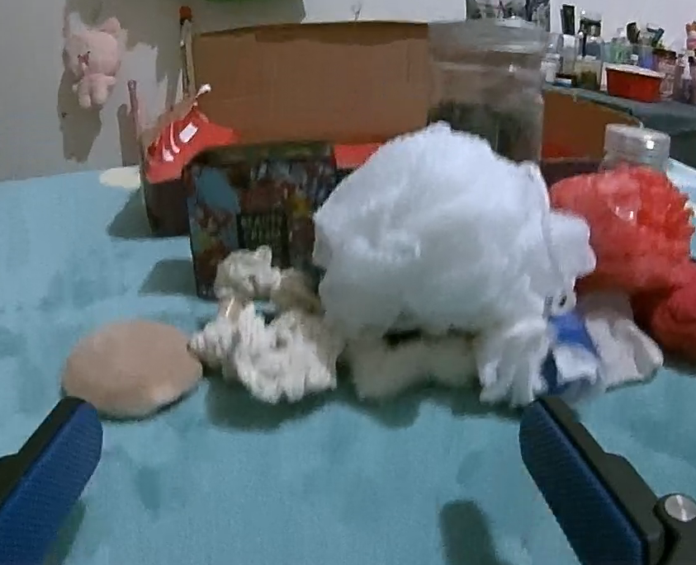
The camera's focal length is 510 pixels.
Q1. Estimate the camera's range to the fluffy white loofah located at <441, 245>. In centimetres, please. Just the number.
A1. 14.3

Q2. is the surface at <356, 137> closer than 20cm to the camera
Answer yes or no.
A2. No

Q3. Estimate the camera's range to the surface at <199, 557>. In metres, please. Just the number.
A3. 0.110

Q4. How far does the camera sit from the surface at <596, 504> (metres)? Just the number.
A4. 0.076

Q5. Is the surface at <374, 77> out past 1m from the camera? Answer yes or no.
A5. No

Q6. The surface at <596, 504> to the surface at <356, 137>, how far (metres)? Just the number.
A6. 0.520

